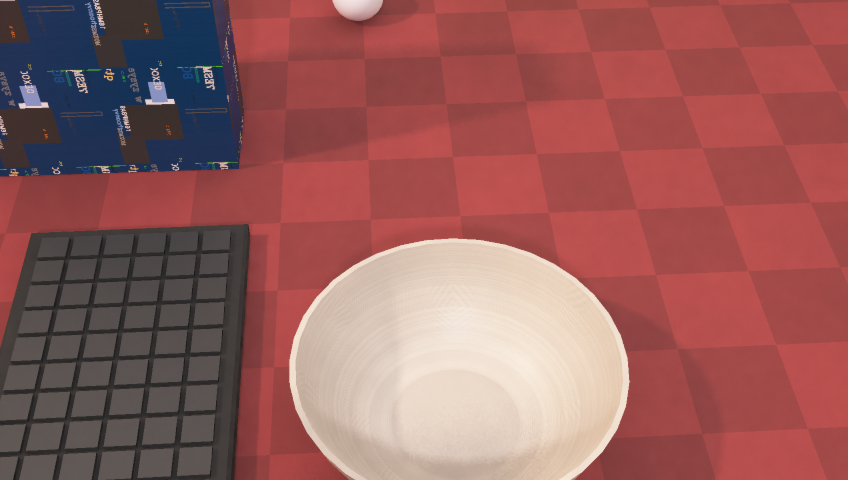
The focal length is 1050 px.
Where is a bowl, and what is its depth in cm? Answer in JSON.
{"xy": [458, 367], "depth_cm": 57.7}
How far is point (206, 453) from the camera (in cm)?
52.3
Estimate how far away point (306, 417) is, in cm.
49.1
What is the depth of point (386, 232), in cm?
65.5
